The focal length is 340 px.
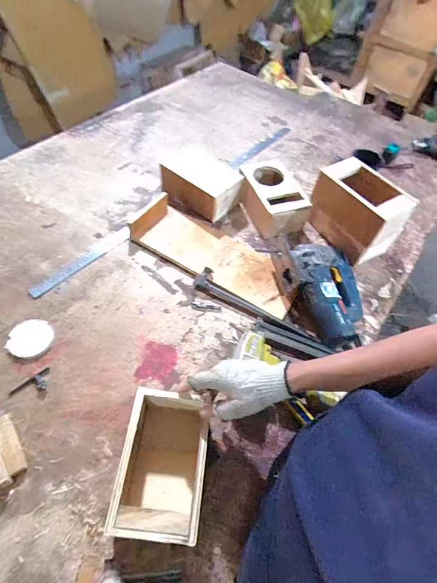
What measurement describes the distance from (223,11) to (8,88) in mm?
1375

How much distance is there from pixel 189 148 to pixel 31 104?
892 mm

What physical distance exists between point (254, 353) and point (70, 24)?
58.88 inches

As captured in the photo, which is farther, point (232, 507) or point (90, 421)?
point (90, 421)

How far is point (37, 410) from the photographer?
58.2 cm

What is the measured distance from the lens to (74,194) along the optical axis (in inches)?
35.42

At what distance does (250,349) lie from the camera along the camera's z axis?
0.613 m

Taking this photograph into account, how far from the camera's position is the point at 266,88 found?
4.127 ft

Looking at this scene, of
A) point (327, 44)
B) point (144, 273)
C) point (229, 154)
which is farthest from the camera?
point (327, 44)

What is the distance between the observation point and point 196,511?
45.7 cm

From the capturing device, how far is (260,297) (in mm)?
746

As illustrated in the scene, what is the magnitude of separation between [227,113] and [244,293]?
31.04 inches

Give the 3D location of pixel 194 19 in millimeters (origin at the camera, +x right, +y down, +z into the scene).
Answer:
(-147, -1662, 2063)

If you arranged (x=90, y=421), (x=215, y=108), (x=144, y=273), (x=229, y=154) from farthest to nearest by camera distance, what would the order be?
(x=215, y=108) → (x=229, y=154) → (x=144, y=273) → (x=90, y=421)

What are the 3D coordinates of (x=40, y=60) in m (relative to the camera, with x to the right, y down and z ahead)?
(-0.702, -0.913, 1.333)

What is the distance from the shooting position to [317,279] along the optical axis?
698 mm

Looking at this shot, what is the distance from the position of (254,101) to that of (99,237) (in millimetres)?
836

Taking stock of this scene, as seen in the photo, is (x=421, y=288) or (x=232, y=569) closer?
(x=232, y=569)

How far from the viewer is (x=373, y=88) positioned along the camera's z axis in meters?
1.880

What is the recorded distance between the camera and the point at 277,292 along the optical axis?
754 mm

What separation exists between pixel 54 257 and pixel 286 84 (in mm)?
2026

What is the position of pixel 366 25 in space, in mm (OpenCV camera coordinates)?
(842, -1513, 1921)

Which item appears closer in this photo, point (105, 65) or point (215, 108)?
point (215, 108)
